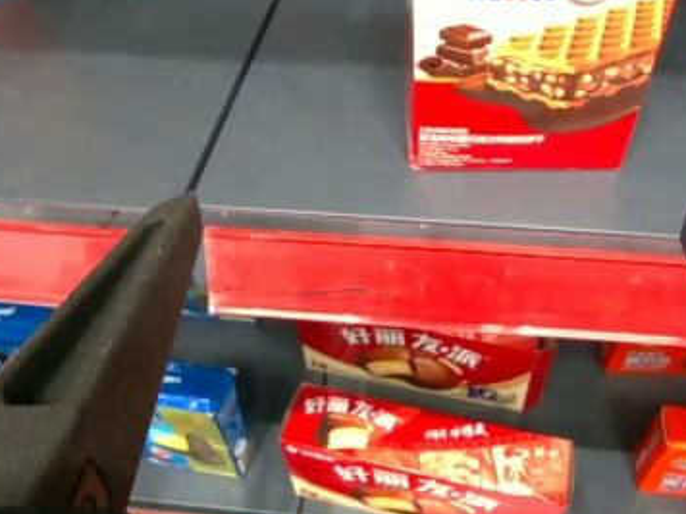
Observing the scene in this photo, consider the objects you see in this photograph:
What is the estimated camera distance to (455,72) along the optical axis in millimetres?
257

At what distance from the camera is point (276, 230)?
0.965ft

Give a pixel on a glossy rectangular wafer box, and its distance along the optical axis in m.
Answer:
(540, 25), 0.238 m

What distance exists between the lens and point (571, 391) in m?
0.656

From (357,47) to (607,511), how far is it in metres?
0.481

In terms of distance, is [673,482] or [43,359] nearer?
[43,359]

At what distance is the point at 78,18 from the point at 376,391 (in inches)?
17.51

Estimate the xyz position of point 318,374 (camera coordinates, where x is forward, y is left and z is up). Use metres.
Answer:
(0.697, 0.024, -0.127)

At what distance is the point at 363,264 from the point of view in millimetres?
281

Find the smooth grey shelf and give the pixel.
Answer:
(135,102)

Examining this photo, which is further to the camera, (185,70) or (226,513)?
(226,513)

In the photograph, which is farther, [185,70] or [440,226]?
[185,70]

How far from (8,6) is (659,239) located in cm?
42.9

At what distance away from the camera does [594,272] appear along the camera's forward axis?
264mm

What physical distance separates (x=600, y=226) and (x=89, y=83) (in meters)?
0.288

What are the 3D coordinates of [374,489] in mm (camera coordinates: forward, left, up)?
(557, -29, -203)

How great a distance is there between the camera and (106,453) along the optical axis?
0.279ft

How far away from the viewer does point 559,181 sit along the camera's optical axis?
28.8cm

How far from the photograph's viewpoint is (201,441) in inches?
23.36
